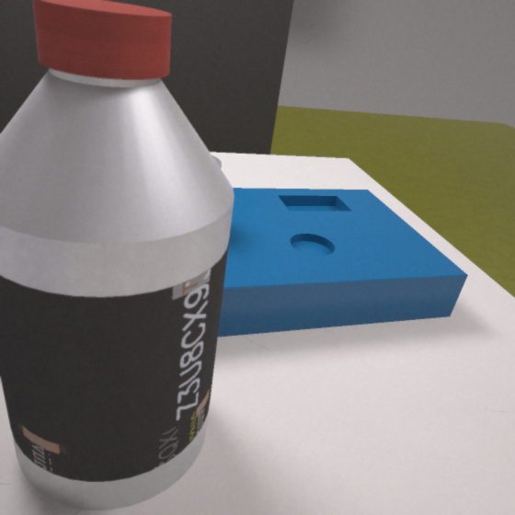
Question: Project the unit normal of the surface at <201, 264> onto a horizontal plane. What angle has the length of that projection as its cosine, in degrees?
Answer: 0

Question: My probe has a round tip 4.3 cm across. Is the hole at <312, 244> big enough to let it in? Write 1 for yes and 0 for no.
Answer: 0

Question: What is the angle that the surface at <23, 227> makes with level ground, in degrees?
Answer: 53

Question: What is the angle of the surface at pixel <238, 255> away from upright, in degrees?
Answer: 90

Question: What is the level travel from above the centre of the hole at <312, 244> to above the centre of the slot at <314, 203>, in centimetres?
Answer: 5.9

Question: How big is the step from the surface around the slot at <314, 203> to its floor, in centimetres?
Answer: 0.8

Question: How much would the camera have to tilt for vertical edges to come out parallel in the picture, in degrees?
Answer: 30

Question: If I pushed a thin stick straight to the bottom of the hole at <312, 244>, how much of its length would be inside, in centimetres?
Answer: 0.5

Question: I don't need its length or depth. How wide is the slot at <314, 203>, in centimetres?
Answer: 2.4

